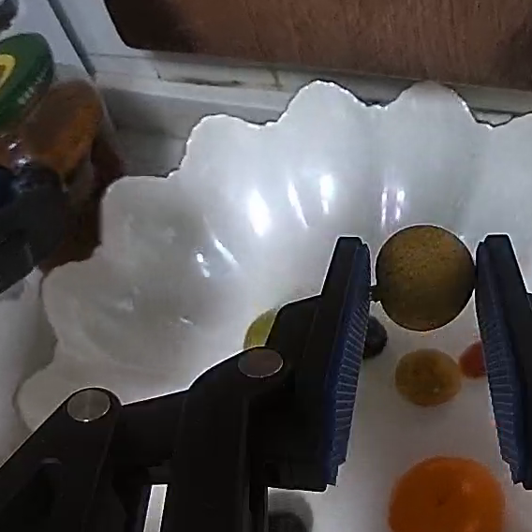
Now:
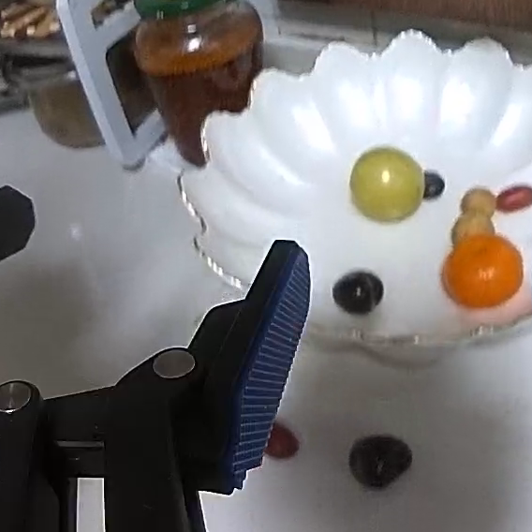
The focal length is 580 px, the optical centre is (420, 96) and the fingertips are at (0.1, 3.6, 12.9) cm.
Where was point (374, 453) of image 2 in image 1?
out of view
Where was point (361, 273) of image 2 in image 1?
[276, 517]
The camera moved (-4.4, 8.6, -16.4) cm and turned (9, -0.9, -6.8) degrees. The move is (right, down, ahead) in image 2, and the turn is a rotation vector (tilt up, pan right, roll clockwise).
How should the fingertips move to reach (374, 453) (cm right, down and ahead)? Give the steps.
In image 1: out of view, so can't triangulate
Estimated depth ≈ 23.2 cm
Right of the camera ≈ -2.2 cm
Down from the camera ≈ 16.5 cm
From the fingertips = (right, down, depth) - fingertips = (-2.2, 16.5, 23.2) - (0.1, 3.6, 12.9) = (-2.3, 12.9, 10.3) cm
Between the fingers? no
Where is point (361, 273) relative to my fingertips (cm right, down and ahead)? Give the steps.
In image 1: (276, 517)
Lens distortion: too large to triangulate
Estimated depth ≈ 31.5 cm
Right of the camera ≈ -3.4 cm
Down from the camera ≈ 10.0 cm
From the fingertips = (right, down, depth) - fingertips = (-3.4, 10.0, 31.5) - (0.1, 3.6, 12.9) = (-3.5, 6.4, 18.6) cm
Between the fingers? no
